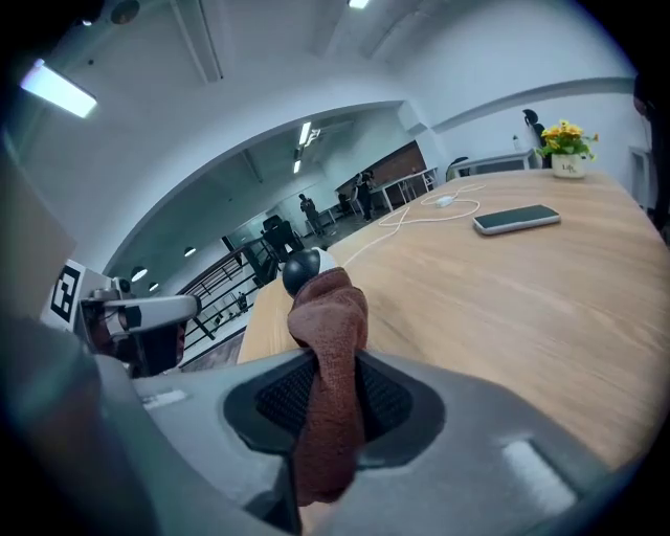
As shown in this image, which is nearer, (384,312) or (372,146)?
(384,312)

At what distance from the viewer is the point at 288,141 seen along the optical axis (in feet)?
12.567

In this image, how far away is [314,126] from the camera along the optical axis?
3155mm

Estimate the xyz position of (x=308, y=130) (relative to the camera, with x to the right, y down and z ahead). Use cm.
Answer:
(-67.6, -329.7, 297.7)

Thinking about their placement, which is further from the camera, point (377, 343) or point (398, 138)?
point (398, 138)

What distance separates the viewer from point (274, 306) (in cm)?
36.3

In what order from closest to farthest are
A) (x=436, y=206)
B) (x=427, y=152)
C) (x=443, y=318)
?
(x=443, y=318), (x=436, y=206), (x=427, y=152)

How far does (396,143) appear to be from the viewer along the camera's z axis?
289.8 cm

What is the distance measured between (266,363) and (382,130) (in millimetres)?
4515

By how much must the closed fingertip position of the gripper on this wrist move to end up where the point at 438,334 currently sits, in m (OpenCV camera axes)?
(0.104, 0.009, 0.024)

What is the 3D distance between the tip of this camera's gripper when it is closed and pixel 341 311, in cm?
2.6

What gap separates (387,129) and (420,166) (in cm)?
117.7

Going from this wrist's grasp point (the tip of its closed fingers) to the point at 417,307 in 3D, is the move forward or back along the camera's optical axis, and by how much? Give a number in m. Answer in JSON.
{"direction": "forward", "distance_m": 0.066}

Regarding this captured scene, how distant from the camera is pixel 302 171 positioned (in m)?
5.362

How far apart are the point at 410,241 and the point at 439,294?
18.3 centimetres

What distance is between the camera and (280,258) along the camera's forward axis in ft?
9.144

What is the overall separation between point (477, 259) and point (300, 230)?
19.335ft

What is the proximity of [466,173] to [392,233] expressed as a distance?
9.310ft

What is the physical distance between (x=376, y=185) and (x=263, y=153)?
3.500 m

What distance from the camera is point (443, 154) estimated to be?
2149 millimetres

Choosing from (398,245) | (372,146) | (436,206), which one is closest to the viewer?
(398,245)

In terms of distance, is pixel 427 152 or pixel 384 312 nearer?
pixel 384 312

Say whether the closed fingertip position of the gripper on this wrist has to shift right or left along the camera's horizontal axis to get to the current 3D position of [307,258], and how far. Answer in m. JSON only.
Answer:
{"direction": "left", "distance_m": 0.023}

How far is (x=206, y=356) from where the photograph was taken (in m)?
1.823

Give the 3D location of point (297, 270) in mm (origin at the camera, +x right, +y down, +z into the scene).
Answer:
(-39, 0, 156)

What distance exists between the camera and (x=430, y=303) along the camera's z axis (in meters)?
0.167

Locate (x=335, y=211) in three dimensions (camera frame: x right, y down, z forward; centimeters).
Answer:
(-5.3, -206.2, 539.7)
